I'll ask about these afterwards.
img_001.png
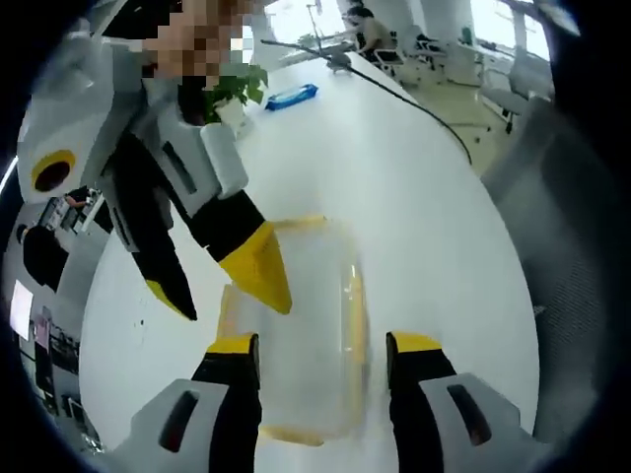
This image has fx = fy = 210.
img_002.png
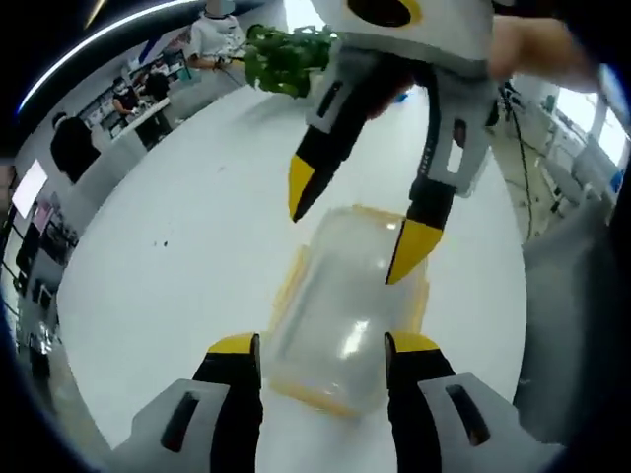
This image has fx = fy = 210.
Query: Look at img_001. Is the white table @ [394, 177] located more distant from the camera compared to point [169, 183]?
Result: yes
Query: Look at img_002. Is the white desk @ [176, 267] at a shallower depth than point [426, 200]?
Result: no
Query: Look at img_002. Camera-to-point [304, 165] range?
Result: 13.0 cm
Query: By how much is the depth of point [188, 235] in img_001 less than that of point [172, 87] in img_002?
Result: 155.1 cm
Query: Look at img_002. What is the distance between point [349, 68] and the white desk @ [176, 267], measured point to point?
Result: 33.8 cm
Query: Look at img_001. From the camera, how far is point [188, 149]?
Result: 6.2 cm
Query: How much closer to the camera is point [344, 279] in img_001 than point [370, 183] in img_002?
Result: 10.9 cm
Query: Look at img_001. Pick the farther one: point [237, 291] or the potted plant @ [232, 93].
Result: the potted plant @ [232, 93]
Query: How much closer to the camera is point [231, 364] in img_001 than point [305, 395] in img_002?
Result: 9.9 cm
